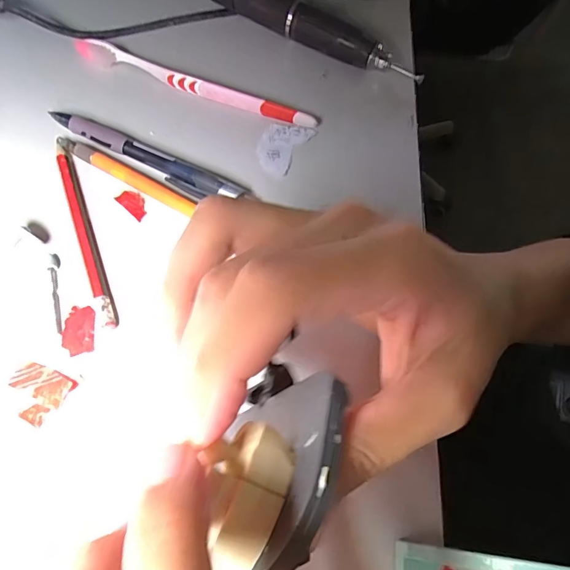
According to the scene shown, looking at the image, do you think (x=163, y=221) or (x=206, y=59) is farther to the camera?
(x=206, y=59)

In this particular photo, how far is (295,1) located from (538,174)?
4.790ft

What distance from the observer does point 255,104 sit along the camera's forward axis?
27.6cm

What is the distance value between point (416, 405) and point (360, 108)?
0.225 meters

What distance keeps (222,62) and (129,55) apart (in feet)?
0.207

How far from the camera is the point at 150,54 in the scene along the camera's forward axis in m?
0.306

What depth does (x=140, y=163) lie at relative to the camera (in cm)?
25.4

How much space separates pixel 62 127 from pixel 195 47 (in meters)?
0.115

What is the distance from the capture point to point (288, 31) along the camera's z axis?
31.0cm

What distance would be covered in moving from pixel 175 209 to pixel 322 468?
172 mm

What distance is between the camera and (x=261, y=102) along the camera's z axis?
27.3 centimetres

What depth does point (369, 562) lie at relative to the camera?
168 mm

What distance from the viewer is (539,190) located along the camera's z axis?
1.487 metres

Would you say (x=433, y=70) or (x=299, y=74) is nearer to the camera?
(x=299, y=74)

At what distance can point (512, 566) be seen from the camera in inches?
5.74

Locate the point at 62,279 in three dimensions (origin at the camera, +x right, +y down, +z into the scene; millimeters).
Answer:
(-114, -3, 220)

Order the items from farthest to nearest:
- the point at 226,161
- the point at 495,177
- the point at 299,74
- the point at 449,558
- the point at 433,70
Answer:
1. the point at 495,177
2. the point at 433,70
3. the point at 299,74
4. the point at 226,161
5. the point at 449,558

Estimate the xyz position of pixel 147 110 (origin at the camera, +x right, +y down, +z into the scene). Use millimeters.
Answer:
(-91, -115, 283)

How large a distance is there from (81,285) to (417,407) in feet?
0.566

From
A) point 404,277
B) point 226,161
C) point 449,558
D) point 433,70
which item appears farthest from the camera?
point 433,70

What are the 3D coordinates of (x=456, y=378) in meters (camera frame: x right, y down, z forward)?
(0.053, 0.029, 0.134)

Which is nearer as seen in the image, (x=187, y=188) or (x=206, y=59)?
(x=187, y=188)

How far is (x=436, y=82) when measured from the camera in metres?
1.266
